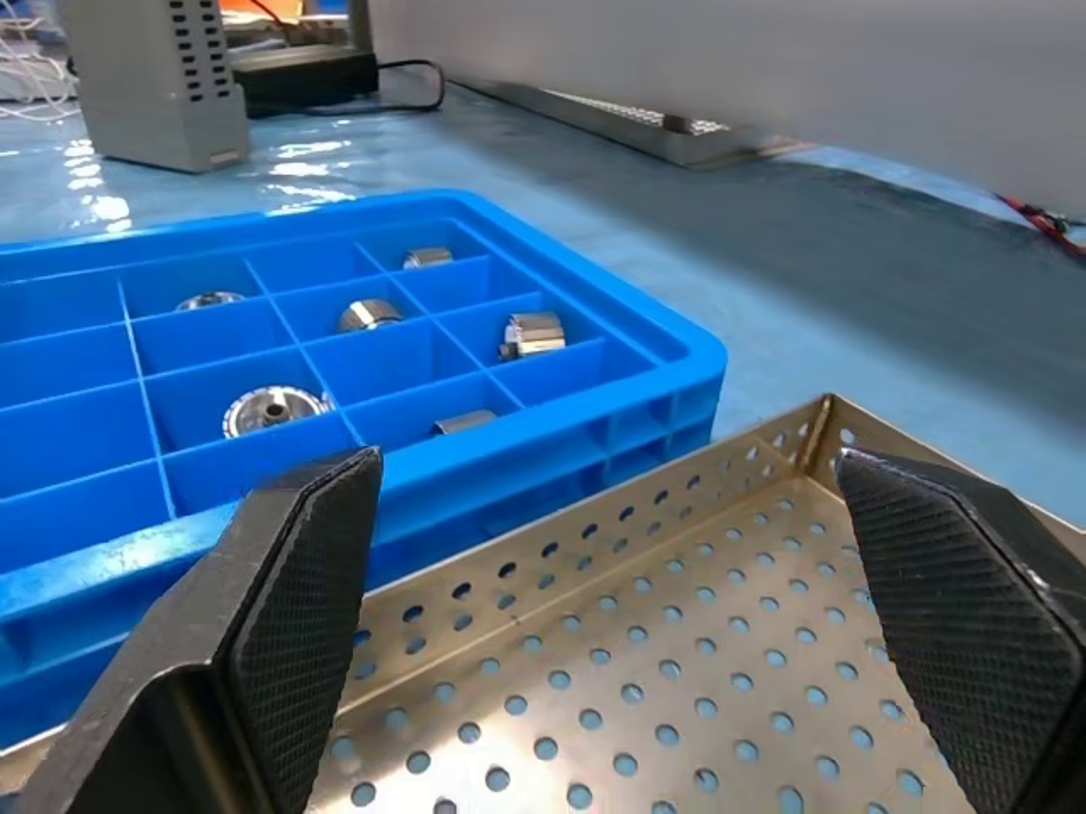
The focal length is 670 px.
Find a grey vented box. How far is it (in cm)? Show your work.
Pixel: (160, 97)
Opposite edges: (81, 98), (228, 64)
Span in pixels = √((228 - 81)² + (98 - 64)²) = 151 px
Actual span ≈ 13.1 cm
Distance = focal length × actual span / span in pixels = 670 × 13.1 / 151 = 58.1 cm
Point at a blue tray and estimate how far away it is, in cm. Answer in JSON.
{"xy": [582, 399], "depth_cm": 21.0}
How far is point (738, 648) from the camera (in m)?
0.200
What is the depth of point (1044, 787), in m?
0.063
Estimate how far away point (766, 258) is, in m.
0.460
